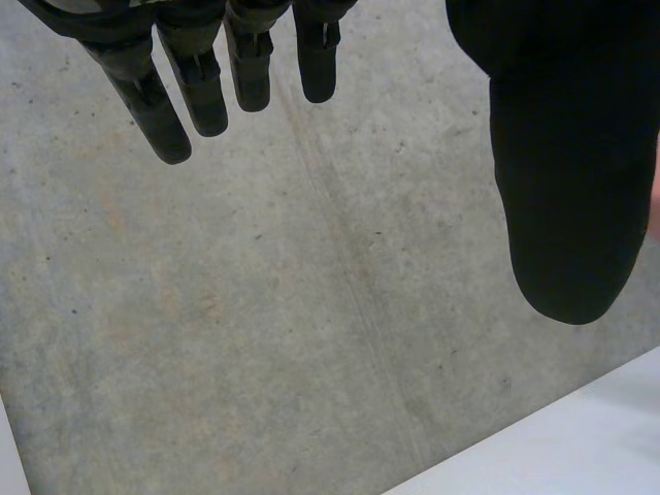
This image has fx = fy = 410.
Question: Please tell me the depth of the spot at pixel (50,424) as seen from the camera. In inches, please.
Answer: Depth: 23.7 inches.

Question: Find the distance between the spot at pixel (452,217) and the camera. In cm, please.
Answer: It's roughly 78.9 centimeters from the lens.

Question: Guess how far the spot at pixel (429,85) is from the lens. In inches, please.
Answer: It's about 32.1 inches away.

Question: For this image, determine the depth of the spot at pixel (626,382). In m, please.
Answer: 0.762 meters from the camera.

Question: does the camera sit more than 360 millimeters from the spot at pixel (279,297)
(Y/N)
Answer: Y

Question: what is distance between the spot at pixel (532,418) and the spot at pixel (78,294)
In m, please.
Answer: ~0.822 meters

